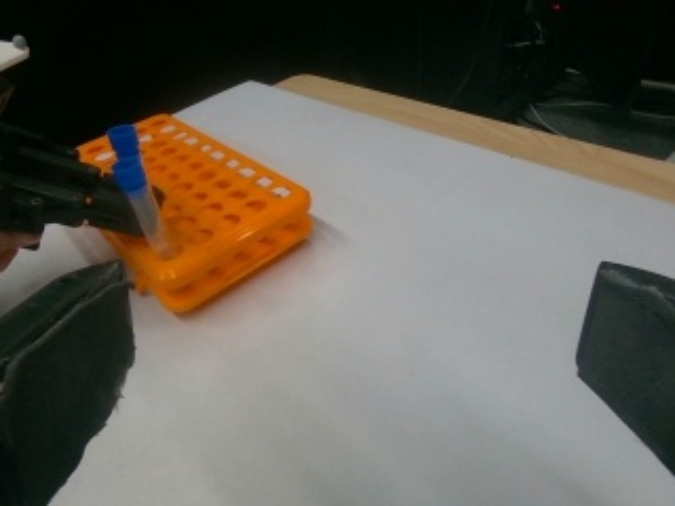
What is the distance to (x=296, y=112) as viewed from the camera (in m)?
0.551

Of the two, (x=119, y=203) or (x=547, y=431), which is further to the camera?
(x=119, y=203)

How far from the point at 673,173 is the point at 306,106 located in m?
0.378

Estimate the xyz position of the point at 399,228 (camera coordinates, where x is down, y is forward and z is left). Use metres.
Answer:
(-0.019, 0.362, -0.048)

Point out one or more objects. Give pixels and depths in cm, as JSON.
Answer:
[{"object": "rack", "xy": [220, 211], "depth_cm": 32.0}]

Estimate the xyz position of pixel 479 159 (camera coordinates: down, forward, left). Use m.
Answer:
(-0.086, 0.429, -0.130)

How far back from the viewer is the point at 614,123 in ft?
5.593

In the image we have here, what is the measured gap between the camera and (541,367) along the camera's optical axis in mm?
257

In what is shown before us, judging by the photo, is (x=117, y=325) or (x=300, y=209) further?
(x=300, y=209)

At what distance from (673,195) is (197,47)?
1039 mm

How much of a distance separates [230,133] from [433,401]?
0.392 meters

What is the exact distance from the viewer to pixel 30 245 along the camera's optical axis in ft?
0.923

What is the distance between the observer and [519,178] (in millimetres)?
399

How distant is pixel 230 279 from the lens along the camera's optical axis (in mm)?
310

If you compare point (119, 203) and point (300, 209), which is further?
point (300, 209)

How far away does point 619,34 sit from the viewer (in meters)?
1.517

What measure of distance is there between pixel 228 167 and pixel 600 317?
324 millimetres

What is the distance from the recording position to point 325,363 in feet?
0.889
